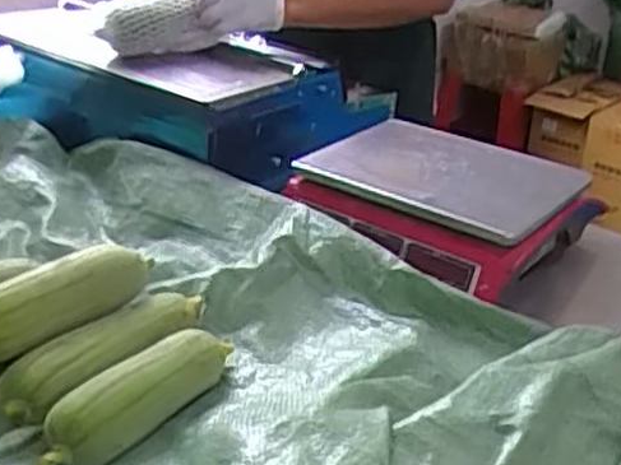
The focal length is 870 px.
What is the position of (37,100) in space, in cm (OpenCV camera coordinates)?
(-40.7, -19.9, 130.6)

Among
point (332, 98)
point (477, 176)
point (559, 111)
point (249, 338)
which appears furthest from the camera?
point (559, 111)

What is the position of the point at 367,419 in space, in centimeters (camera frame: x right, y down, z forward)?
(4.6, 15.0, 69.2)

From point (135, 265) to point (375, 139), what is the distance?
39.9 cm

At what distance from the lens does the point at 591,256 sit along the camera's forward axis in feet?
3.55

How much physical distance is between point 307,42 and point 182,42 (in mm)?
201

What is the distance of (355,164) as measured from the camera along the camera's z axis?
3.409ft

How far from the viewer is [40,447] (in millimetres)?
704

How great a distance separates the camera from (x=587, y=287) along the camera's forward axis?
1.03m

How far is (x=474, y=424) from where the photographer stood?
27.09 inches

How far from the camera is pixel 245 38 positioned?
129.6 cm

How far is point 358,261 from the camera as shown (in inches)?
36.79

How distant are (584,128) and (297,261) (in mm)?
1936

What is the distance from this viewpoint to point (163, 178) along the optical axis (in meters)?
1.09

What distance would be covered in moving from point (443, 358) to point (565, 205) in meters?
0.24

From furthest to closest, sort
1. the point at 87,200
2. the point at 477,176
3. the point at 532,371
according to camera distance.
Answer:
the point at 87,200, the point at 477,176, the point at 532,371

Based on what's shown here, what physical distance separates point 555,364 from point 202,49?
76.0cm

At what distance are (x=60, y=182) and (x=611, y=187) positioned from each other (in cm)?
197.0

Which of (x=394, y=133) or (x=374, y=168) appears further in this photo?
(x=394, y=133)

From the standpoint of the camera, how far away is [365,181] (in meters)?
1.01

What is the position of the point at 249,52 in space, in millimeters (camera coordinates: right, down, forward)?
(-89, -264, 1269)

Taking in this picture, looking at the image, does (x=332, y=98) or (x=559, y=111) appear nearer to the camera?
(x=332, y=98)

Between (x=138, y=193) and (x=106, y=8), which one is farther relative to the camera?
(x=106, y=8)
